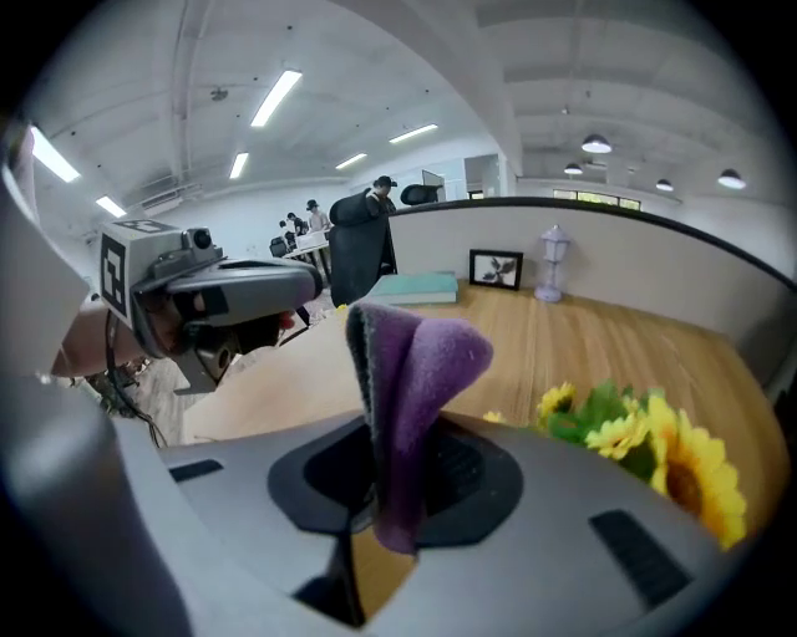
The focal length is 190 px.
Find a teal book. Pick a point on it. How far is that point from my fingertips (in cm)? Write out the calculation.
Where the fingertips would meet: at (386, 402), depth ~ 10.7 cm
Teal book: at (438, 286), depth ~ 50.0 cm
Forward = object depth - fingertip depth = 50.0 - 10.7 = 39.3 cm
Right of the fingertips ~ 11.9 cm
Down from the fingertips ~ -12.8 cm
Straight-line distance = sqrt(forward**2 + right**2 + down**2) = sqrt(39.3**2 + 11.9**2 + (-12.8)**2) = 43.0 cm
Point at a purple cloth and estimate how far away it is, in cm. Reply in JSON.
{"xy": [414, 363], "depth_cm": 7.6}
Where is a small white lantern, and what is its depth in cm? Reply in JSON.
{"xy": [557, 241], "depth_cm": 33.8}
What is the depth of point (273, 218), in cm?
413.8
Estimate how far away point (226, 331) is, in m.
0.13
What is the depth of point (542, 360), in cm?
26.2
